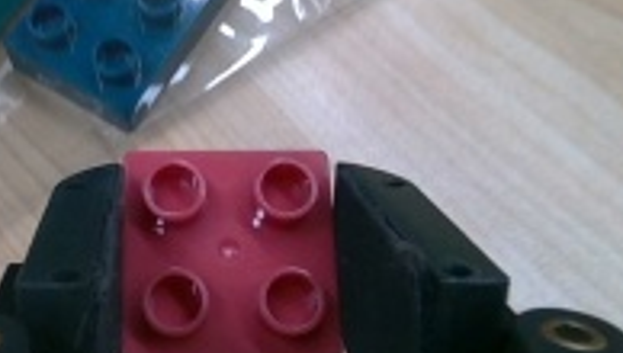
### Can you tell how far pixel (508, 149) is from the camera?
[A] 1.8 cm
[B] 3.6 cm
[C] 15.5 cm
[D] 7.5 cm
C

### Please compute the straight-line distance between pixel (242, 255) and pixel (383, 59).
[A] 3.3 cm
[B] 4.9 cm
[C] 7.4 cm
C

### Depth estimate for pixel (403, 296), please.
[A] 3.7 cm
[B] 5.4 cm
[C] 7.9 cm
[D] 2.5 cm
C

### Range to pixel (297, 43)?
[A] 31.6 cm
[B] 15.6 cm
B

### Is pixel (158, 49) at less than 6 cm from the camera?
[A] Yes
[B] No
B

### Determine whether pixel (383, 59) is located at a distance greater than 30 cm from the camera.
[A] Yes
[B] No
B

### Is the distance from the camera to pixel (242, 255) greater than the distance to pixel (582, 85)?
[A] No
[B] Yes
A

